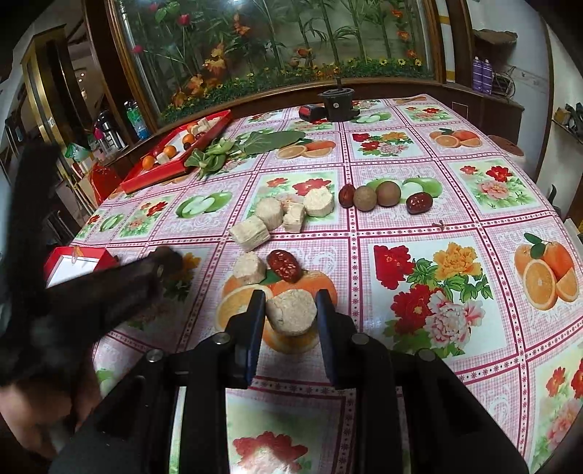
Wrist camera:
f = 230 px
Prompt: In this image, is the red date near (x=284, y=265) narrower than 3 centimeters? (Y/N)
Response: Y

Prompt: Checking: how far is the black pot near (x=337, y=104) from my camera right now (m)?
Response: 0.359 meters

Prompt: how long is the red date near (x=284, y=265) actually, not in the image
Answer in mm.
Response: 29 millimeters

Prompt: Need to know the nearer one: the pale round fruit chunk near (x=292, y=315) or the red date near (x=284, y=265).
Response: the pale round fruit chunk

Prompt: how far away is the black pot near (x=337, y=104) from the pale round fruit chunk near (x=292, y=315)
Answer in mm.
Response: 395 millimeters

